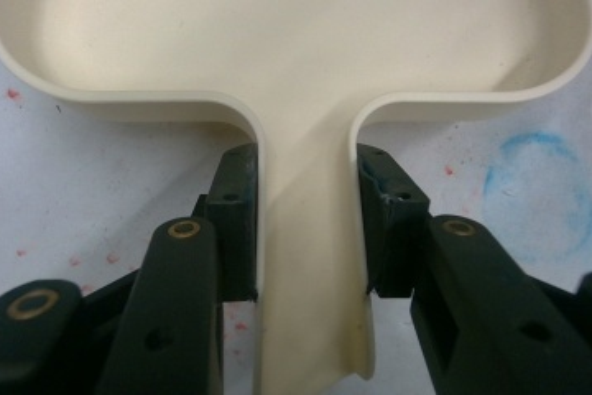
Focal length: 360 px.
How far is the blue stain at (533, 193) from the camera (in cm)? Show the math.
Real span ≈ 4.9 cm
Edge pixels: (513, 136), (556, 259)
Span in the image = √((556 − 513)² + (259 − 136)²) = 130 px
Distance = focal length × real span / span in the image = 360 × 4.9 / 130 = 13.6 cm
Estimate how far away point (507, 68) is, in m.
0.124
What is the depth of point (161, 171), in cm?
12.6
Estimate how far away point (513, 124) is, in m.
0.136
